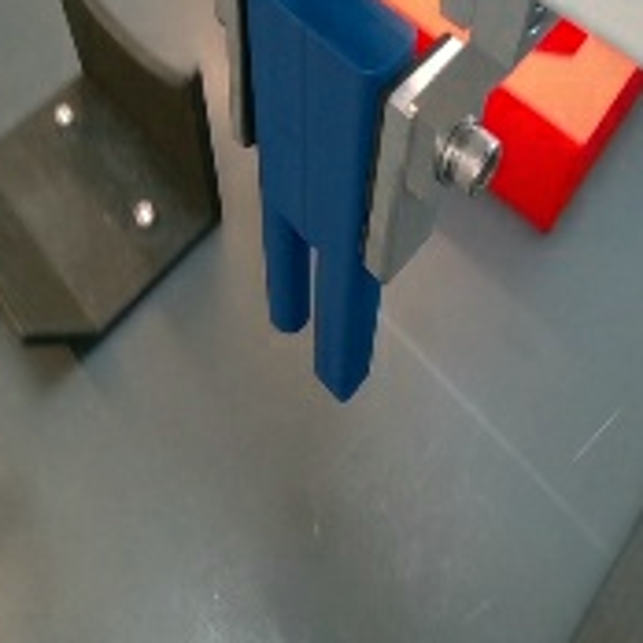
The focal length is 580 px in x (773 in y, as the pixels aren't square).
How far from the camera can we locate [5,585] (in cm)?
22.4

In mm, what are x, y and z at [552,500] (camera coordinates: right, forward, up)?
(94, 244, -55)

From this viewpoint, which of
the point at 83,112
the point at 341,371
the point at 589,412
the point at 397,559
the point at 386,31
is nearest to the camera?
the point at 386,31

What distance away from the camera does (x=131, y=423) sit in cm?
25.2

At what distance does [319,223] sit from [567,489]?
163 mm

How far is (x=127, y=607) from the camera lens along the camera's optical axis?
223 millimetres

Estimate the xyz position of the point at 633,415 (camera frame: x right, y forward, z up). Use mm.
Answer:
(136, 260, -31)

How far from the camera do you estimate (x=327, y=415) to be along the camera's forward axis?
0.840 feet

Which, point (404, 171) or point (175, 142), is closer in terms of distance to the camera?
point (404, 171)

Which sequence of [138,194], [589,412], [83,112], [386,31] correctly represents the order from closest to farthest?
[386,31]
[589,412]
[138,194]
[83,112]

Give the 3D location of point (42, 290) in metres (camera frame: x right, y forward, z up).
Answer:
(-0.127, 0.256, 0.011)

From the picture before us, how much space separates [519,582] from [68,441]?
0.192 metres

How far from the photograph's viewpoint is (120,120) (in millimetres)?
312

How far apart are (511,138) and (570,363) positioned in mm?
84

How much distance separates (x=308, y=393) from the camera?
0.853ft

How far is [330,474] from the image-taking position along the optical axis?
0.807 ft

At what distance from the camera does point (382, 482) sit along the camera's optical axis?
0.245 meters

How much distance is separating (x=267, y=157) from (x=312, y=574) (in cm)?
13.7

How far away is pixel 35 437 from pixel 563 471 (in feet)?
0.745

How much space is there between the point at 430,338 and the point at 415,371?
15mm

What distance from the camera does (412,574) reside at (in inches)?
9.09

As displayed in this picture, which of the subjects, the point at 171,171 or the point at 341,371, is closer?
the point at 341,371

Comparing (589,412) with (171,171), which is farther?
(171,171)
